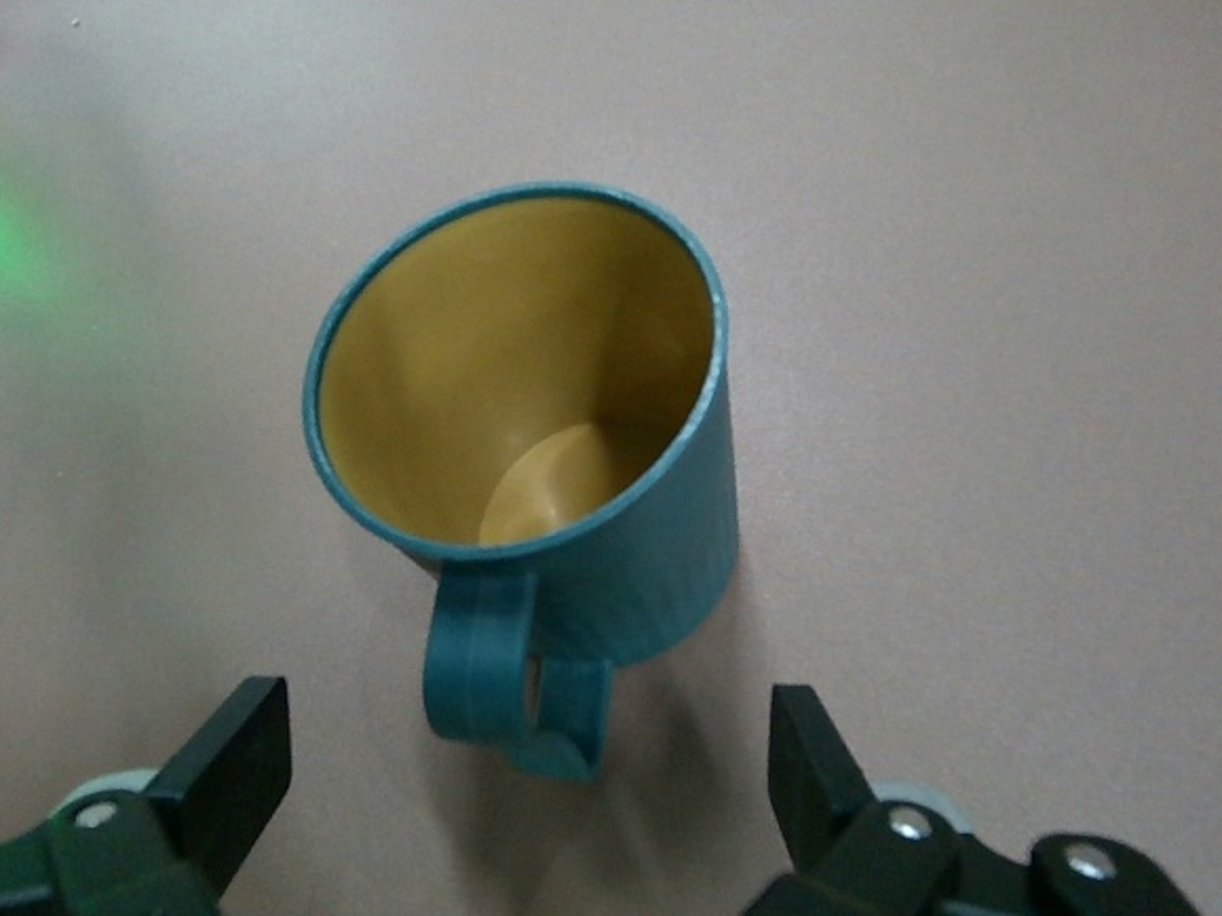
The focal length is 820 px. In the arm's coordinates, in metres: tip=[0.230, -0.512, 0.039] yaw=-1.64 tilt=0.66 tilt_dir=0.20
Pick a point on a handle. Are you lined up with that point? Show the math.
Handle: pixel (475, 684)
Spot straight below the gripper: (531, 727)
Error right in the picture ≈ 0.000 m
Error up in the picture ≈ 0.000 m
Picture right, in the arm's axes = (cos(yaw), sin(yaw)) = (cos(-1.64), sin(-1.64)) = (-0.069, -0.998)
Picture up, in the arm's axes = (-sin(yaw), cos(yaw)) = (0.998, -0.069)
Move = error right · picture right + error up · picture up = 0.000 · (-0.069, -0.998) + 0.000 · (0.998, -0.069) = (0.000, 0.000) m
New position = tip + move = (0.230, -0.512) + (0.000, 0.000) = (0.230, -0.512) m
Distance to move = √(0.000² + 0.000²) = 0.000 m
Lined up (within 0.02 m)? 0.000 < 0.02, so yes
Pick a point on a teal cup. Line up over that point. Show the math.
Teal cup: pixel (518, 414)
Spot straight below the gripper: (531, 727)
Error right in the picture ≈ -0.014 m
Error up in the picture ≈ 0.091 m
Picture right, in the arm's axes = (cos(yaw), sin(yaw)) = (cos(-1.64), sin(-1.64)) = (-0.069, -0.998)
Picture up, in the arm's axes = (-sin(yaw), cos(yaw)) = (0.998, -0.069)
Move = error right · picture right + error up · picture up = -0.014 · (-0.069, -0.998) + 0.091 · (0.998, -0.069) = (0.092, 0.008) m
New position = tip + move = (0.230, -0.512) + (0.092, 0.008) = (0.322, -0.504) m
Distance to move = √(0.092² + 0.008²) = 0.092 m
Lined up to begin with (within 0.02 m)? 0.092 ≥ 0.02, so no
